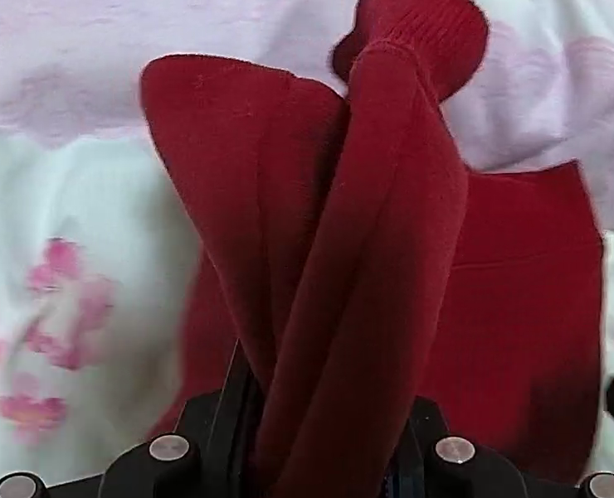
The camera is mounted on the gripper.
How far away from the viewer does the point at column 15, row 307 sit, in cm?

22.7 cm

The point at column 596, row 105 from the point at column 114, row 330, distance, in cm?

28.8 cm

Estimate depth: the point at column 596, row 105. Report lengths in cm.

24.7 cm

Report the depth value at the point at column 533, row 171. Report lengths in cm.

27.8 cm

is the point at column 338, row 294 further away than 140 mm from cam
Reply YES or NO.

NO

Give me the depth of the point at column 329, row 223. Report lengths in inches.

3.5 in

